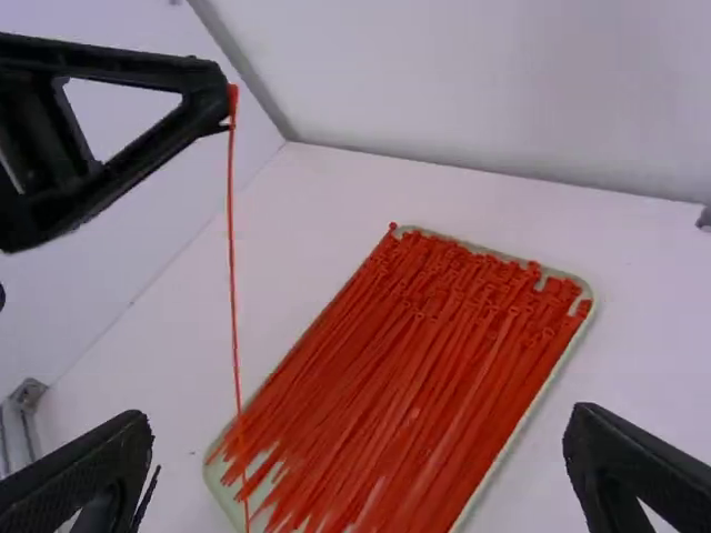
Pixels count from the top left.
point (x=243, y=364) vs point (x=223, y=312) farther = Point (x=223, y=312).
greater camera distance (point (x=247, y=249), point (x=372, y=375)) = Point (x=247, y=249).
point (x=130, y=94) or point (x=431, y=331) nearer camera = Point (x=431, y=331).
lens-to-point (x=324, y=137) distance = 82.6 cm.
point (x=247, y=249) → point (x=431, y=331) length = 38.2 cm.
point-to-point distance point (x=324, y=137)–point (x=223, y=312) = 39.3 cm.
